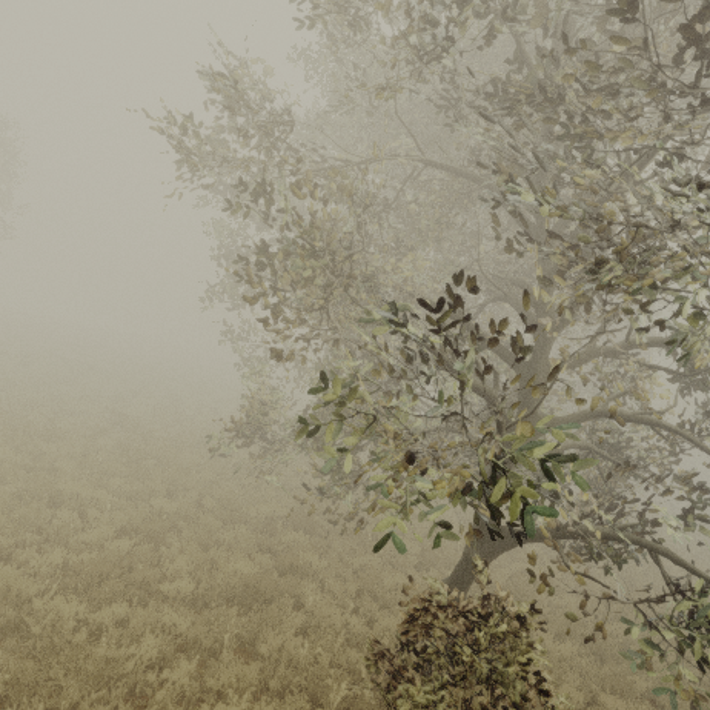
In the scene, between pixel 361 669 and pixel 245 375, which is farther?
pixel 245 375

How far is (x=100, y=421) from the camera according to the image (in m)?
17.8

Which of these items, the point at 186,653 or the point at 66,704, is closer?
the point at 66,704

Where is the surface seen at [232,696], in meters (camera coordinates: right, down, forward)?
(-1.40, 4.03, 6.58)

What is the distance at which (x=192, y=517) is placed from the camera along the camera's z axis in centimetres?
1219

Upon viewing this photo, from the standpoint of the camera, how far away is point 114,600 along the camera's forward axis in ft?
28.7

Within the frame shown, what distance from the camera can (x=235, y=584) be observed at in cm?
977

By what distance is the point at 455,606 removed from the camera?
21.1 feet

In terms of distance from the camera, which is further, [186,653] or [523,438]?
[186,653]

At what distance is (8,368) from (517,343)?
84.8 feet

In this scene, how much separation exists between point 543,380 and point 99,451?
40.6ft

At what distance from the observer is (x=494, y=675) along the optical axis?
5496 mm

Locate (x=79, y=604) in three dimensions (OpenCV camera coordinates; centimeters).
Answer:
(-371, 335, 764)

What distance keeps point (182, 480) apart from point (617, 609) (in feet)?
39.4

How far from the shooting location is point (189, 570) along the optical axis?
31.6 ft

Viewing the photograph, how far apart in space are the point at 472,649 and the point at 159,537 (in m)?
7.43

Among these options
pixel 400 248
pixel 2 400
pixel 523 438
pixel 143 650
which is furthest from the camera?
pixel 2 400

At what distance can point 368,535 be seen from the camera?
43.1 feet

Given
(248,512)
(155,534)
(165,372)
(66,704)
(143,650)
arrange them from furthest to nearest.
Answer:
(165,372), (248,512), (155,534), (143,650), (66,704)

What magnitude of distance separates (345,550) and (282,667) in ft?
16.5

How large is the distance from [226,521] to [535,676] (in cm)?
870

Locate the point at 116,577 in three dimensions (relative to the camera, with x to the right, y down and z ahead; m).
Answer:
(-3.78, 3.50, 8.87)
